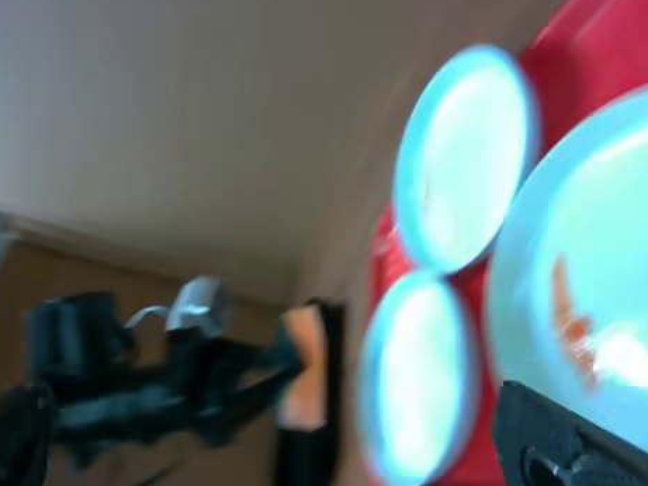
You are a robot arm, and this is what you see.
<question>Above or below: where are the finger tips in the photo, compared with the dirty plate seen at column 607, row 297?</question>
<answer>Below.</answer>
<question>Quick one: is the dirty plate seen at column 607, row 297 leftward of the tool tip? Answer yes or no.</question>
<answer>No.</answer>
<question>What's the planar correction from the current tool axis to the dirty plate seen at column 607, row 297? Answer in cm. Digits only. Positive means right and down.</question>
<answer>17.8, 6.1</answer>
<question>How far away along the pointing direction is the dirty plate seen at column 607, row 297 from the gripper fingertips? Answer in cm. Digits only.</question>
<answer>13.6</answer>
